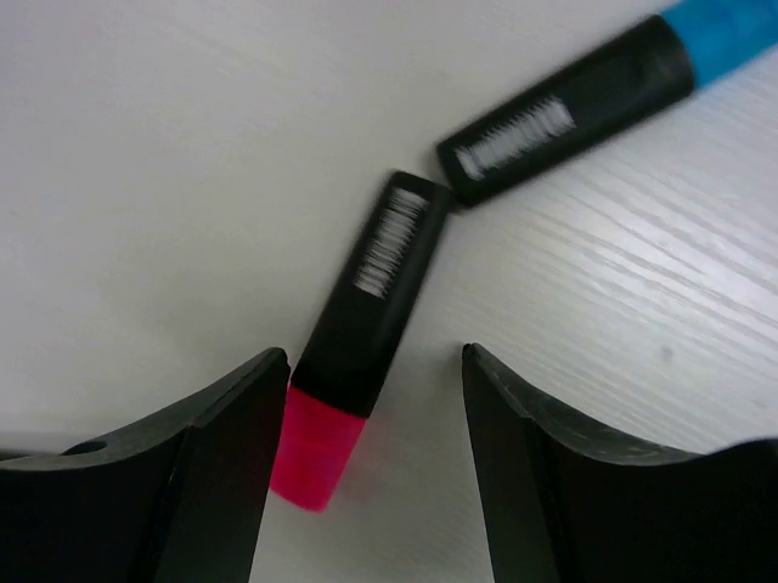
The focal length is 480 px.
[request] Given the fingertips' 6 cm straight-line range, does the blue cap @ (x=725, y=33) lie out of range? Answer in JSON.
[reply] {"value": true}
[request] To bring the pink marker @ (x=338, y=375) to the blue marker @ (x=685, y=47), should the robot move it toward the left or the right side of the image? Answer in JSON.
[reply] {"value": "right"}
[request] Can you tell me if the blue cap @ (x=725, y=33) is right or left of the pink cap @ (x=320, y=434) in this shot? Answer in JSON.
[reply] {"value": "right"}
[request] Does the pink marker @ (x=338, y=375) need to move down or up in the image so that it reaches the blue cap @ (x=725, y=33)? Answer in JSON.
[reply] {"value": "up"}
